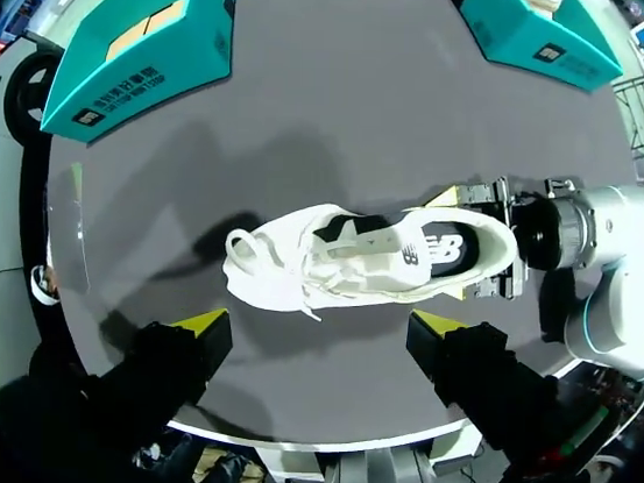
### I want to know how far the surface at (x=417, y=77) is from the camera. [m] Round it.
~0.26 m.

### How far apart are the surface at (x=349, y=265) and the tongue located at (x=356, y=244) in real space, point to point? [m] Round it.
~0.02 m.

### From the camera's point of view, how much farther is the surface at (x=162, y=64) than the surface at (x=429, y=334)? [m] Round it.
~0.13 m.

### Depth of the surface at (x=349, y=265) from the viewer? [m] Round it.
~0.21 m.

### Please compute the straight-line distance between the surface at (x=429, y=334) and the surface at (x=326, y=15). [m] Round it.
~0.41 m.

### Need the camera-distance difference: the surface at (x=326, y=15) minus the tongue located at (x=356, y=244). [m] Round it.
~0.06 m.

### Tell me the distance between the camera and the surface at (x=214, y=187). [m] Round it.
~0.29 m.

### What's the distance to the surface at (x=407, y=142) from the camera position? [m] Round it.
~0.27 m.

